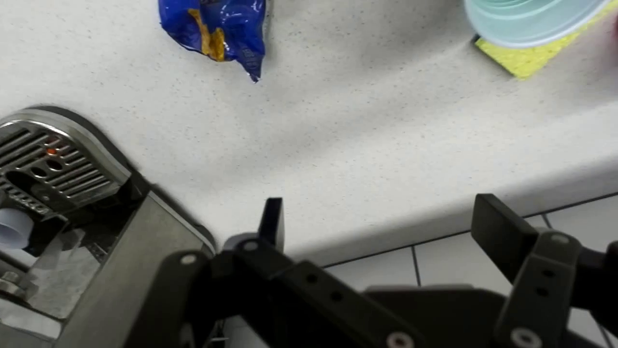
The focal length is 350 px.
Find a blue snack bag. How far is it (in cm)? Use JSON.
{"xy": [213, 27], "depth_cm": 30.1}
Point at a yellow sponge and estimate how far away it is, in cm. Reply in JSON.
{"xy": [522, 61], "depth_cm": 34.5}
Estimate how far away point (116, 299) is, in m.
0.419
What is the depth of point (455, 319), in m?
0.083
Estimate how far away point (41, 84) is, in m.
0.413
